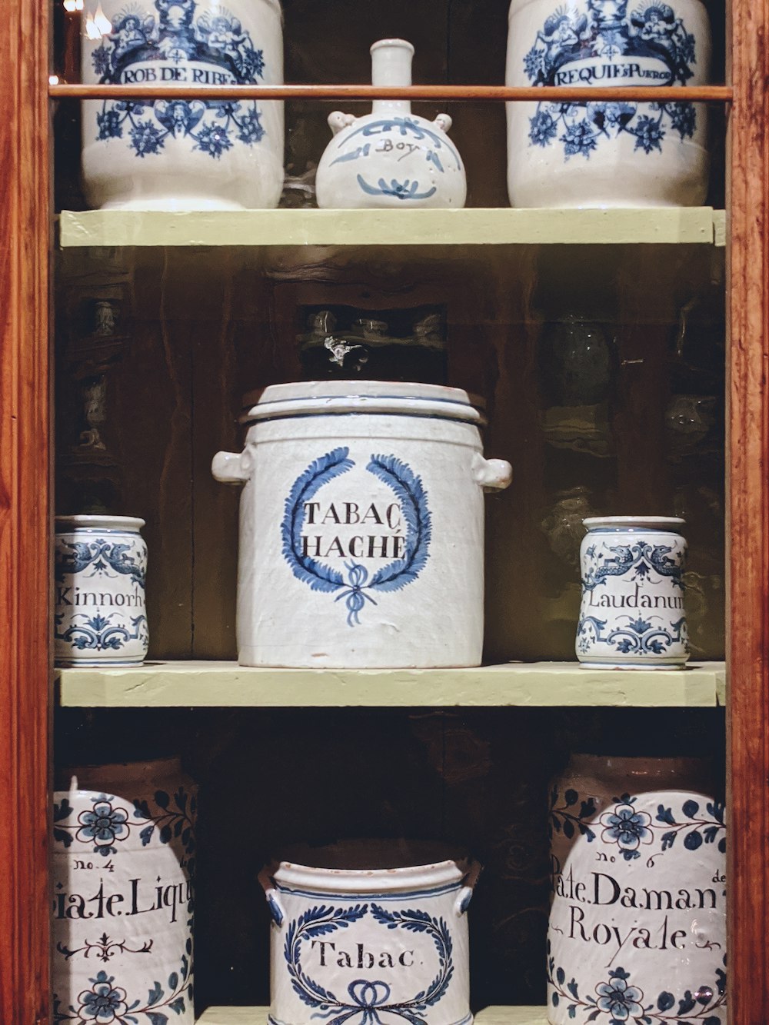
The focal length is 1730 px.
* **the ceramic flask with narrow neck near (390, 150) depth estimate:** 1.58 m
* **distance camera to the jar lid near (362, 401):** 1.57 m
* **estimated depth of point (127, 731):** 1.62 m
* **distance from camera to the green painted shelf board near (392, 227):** 1.55 m
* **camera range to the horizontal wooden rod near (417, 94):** 1.54 m
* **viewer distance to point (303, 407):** 1.58 m
